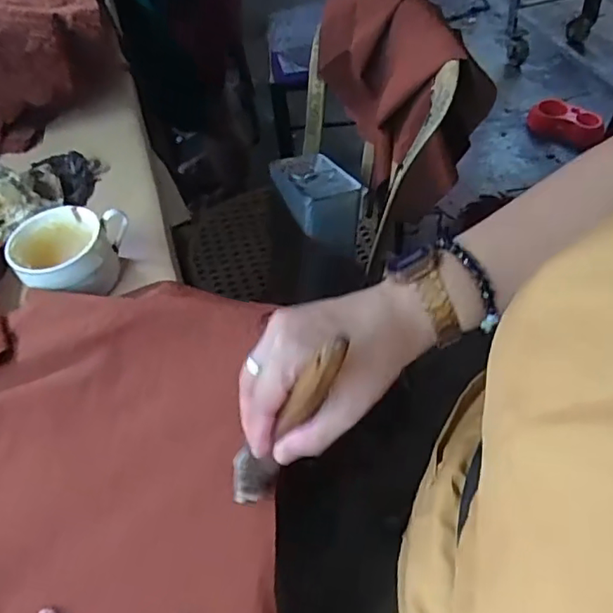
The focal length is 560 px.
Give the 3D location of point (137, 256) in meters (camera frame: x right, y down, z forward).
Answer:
(-0.175, -0.055, 0.602)

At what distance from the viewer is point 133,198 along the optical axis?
2.159 feet

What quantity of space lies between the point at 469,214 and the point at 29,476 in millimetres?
1495

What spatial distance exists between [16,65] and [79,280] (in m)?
0.285

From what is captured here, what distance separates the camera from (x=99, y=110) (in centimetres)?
74.3

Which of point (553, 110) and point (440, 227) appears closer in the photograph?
point (440, 227)

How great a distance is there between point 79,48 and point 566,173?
0.598 m

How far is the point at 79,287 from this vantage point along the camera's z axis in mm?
551

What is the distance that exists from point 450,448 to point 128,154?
21.93 inches

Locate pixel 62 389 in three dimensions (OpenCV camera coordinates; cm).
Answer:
(-19.2, 6.3, 47.1)

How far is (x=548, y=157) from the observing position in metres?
1.753

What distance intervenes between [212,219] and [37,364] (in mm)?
687

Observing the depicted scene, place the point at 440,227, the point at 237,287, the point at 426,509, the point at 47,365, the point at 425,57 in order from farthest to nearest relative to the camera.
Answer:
the point at 440,227 > the point at 237,287 > the point at 425,57 > the point at 47,365 > the point at 426,509

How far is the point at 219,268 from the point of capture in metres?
1.080

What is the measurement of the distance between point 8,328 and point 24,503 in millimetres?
161

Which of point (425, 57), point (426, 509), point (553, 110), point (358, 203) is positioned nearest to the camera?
point (426, 509)

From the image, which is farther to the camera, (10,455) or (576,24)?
(576,24)

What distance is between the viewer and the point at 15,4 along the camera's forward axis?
662mm

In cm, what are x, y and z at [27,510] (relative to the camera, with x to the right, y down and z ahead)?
(-19.5, 14.1, 42.9)

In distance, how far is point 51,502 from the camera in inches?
16.92

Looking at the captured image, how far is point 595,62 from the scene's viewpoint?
1.791 meters

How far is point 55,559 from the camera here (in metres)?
0.409

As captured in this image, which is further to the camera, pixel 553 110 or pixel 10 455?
pixel 553 110
